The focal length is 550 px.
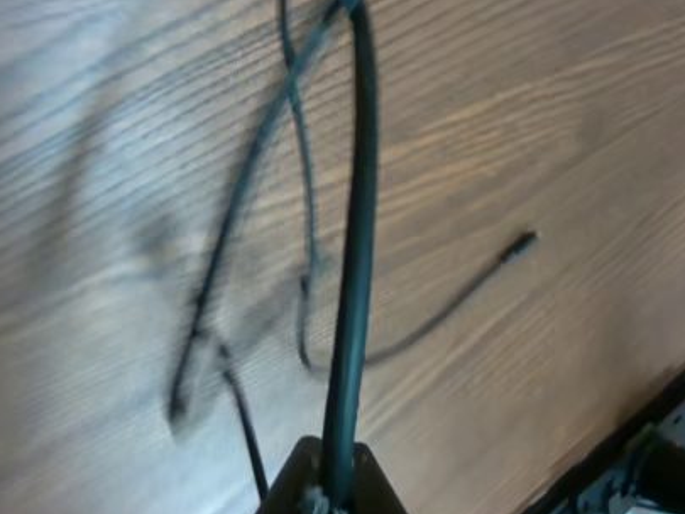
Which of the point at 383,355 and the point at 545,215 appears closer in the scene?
the point at 383,355

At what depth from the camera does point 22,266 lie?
0.275 m

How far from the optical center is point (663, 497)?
485mm

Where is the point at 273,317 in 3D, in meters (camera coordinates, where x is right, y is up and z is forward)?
(-0.044, -0.038, 0.347)

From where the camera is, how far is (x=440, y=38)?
0.377 m

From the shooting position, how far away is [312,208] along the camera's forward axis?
349 mm

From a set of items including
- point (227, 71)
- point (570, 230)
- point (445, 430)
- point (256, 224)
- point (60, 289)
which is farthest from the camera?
point (570, 230)

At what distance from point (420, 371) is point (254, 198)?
0.185 meters

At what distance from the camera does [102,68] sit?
0.279 metres

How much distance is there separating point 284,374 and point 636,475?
0.380 meters

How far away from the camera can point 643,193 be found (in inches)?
20.28

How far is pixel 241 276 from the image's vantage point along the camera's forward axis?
1.092 ft

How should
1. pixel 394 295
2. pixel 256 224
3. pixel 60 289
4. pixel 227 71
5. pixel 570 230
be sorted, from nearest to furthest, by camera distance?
pixel 60 289 < pixel 227 71 < pixel 256 224 < pixel 394 295 < pixel 570 230

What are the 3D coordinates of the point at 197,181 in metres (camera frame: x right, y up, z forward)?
(-0.082, 0.042, 0.311)

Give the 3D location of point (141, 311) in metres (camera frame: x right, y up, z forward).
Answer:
(-0.113, -0.031, 0.307)

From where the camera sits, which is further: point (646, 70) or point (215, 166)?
point (646, 70)

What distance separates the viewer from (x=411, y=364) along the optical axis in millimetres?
410

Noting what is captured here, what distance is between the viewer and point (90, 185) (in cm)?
28.5

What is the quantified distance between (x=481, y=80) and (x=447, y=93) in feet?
0.108

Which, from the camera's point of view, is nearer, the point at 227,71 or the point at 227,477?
the point at 227,71

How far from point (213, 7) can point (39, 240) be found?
15.4 centimetres

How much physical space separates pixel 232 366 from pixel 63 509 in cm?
12.2

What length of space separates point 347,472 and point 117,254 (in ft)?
0.827
